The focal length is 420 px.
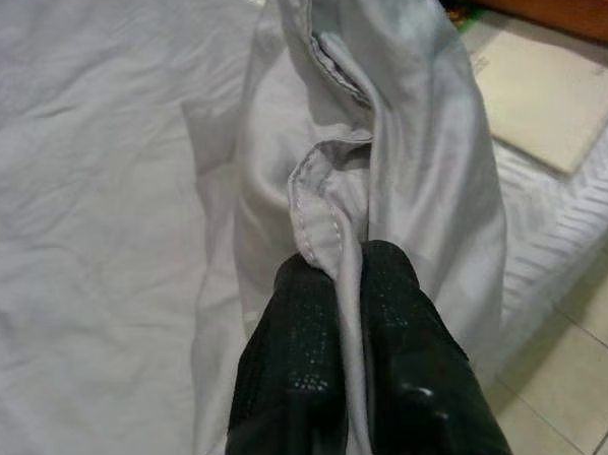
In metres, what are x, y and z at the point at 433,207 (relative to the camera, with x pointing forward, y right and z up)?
(0.112, 0.035, 0.005)

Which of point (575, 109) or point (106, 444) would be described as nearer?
point (106, 444)

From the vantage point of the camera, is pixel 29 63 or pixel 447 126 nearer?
pixel 447 126

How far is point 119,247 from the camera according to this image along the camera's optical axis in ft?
0.936

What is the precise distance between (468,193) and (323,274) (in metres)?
0.064

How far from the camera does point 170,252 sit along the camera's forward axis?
28.4cm

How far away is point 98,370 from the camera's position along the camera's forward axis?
0.226m

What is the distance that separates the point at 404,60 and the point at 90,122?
1.205ft

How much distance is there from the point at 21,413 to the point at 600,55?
1.792 ft

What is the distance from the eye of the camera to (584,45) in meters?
0.414

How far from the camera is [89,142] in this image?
38.3cm

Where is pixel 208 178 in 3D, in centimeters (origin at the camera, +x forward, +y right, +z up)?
(32.2, -7.4, 3.8)

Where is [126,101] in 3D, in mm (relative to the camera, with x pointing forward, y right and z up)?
(410, -176, 126)

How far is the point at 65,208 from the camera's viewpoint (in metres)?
0.323

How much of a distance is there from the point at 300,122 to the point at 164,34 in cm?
41.3

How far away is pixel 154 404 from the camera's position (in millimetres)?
217

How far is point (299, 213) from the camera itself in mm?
87

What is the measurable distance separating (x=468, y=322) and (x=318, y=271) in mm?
59

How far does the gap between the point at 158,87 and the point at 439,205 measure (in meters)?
0.376

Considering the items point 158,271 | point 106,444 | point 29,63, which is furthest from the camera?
point 29,63

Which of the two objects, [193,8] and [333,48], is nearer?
[333,48]

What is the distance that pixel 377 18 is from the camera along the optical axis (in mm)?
120

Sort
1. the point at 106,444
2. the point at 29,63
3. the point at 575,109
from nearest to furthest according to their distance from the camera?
the point at 106,444 → the point at 575,109 → the point at 29,63
